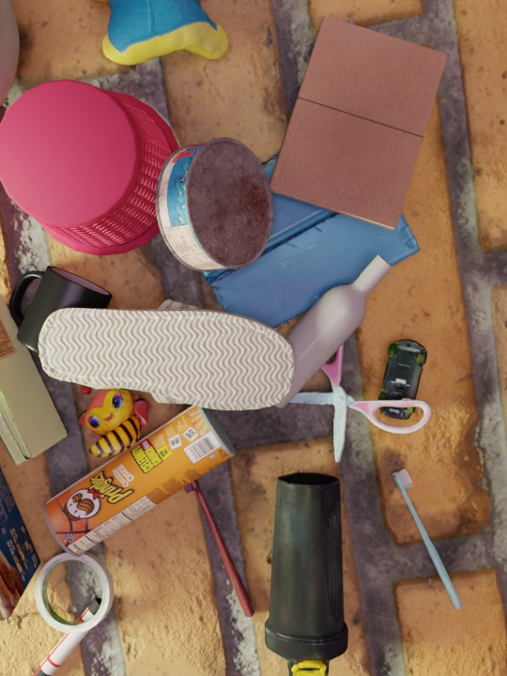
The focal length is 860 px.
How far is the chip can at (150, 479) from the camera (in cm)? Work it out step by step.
Edge pixels: (54, 534), (219, 426)
Physical size across the view ≈ 22.4 cm
Apparent size = sqrt((219 - 54)^2 + (534 - 426)^2) = 197 px
Distance = focal length * physical size / apparent size = 860 * 22.4 / 197 = 97.8 cm
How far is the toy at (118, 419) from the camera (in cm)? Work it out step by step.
Edge pixels: (79, 422), (149, 422)
Physical size across the view ≈ 7.9 cm
Apparent size = 149 - 79 = 70 px
Distance = focal length * physical size / apparent size = 860 * 7.9 / 70 = 97.1 cm
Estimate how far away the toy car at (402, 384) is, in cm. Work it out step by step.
Edge pixels: (410, 339), (394, 418)
Physical size across the view ≈ 9.1 cm
Apparent size = sqrt((410 - 394)^2 + (418 - 339)^2) = 81 px
Distance = focal length * physical size / apparent size = 860 * 9.1 / 81 = 96.6 cm
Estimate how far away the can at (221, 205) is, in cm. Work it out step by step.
Edge pixels: (214, 139), (214, 271)
Physical size across the view ≈ 13.3 cm
Apparent size = 271 - 139 = 132 px
Distance = focal length * physical size / apparent size = 860 * 13.3 / 132 = 86.7 cm
